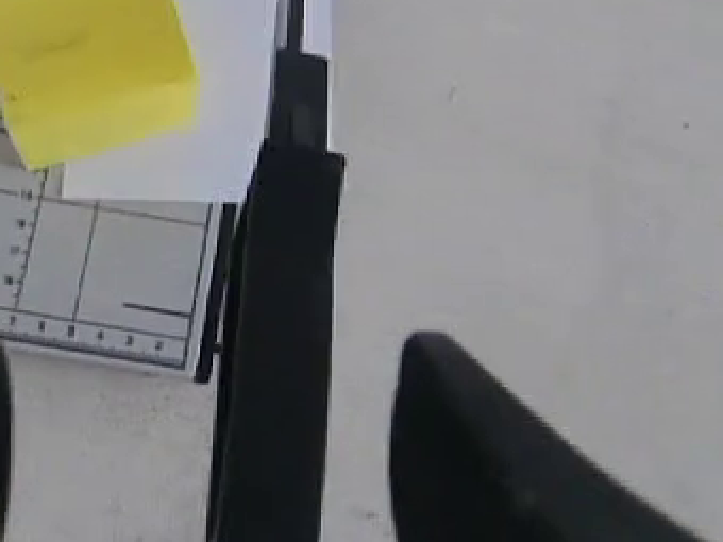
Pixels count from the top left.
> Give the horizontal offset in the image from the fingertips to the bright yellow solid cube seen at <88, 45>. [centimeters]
Left by 3.4 centimeters.
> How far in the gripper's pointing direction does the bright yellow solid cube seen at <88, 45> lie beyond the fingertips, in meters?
Approximately 0.209 meters.
